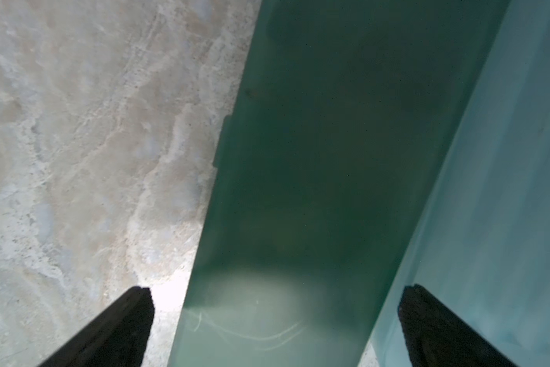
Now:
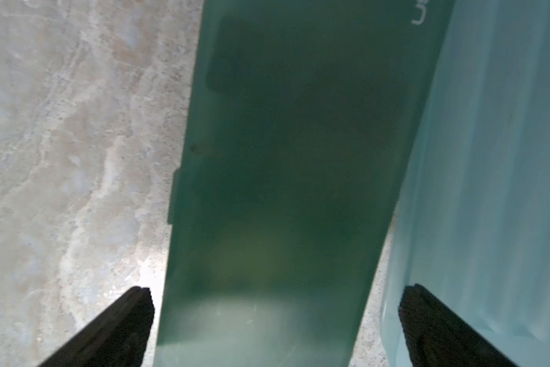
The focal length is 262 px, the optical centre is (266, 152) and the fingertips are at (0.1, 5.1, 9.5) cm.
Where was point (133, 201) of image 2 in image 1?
[197, 167]
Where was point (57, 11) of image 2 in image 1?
out of view
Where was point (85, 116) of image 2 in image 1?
[158, 85]
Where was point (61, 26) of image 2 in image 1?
[141, 0]
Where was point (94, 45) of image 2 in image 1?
[169, 18]
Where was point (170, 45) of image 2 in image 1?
[239, 17]
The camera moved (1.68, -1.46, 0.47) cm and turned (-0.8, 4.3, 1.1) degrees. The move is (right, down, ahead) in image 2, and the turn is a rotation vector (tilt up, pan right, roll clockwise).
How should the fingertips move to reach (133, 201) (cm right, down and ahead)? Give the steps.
In image 1: (197, 167)
Lens distortion: small
With the camera's turn undone = (197, 167) rotated by (0.8, -4.3, -1.1) degrees = (176, 165)
Disparity in x = 176 − 133 = 43 px
Pixels from centre = 176 − 266 = -90 px
Depth = (focal length × move right − pixels from centre × move ahead) / disparity = (262 × 1.68 − (-90) × 0.47) / 43 = (440.16 − (-42.3)) / 43 = 482.46 / 43 = 11.2 cm
Right of the camera = (x − centre x) × depth / focal length = (133 − 266) × 11.2 / 262 = -5.7 cm
Down from the camera = (y − centre y) × depth / focal length = (201 − 152) × 11.2 / 262 = 2.1 cm
From the fingertips = (right, down, depth) − fingertips = (-5.7, 2.1, 11.2) − (0.1, 5.1, 9.5) = (-5.8, -3.0, 1.7) cm
Would the fingertips close on that exact spot? no
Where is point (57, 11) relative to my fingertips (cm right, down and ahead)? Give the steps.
In image 1: out of view, so can't triangulate
Depth by eye ≈ 9.8 cm
Right of the camera ≈ -7.9 cm
Down from the camera ≈ -5.0 cm
From the fingertips = (right, down, depth) − fingertips = (-7.9, -5.0, 9.8) − (0.1, 5.1, 9.5) = (-8.0, -10.1, 0.3) cm
Would the fingertips close on that exact spot? no
